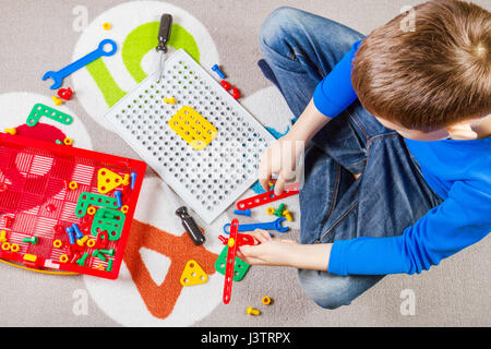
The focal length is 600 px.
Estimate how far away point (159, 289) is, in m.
1.051
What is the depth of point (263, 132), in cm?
109.2
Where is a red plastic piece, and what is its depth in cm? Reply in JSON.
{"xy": [264, 199], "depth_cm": 107.6}
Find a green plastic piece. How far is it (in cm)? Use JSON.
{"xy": [47, 113], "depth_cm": 106.8}
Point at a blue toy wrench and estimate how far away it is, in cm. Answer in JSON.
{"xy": [80, 63], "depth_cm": 108.5}
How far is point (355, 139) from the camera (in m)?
0.957
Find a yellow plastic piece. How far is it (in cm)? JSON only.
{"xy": [192, 128], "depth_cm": 108.0}
